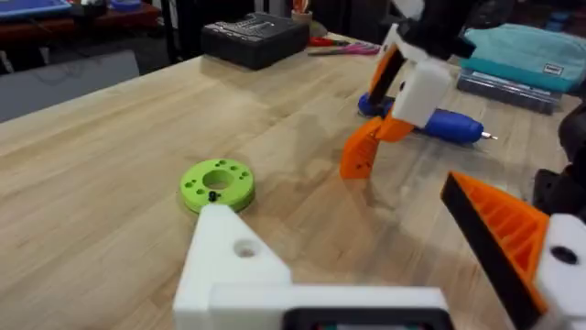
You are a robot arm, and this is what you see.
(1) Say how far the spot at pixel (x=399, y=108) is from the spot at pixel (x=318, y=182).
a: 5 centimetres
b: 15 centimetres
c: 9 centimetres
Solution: b
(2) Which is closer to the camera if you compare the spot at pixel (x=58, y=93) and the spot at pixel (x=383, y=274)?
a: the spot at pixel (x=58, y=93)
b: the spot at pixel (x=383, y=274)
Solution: b
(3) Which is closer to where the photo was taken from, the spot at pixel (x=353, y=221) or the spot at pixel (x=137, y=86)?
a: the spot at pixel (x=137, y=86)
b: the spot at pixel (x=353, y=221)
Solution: b
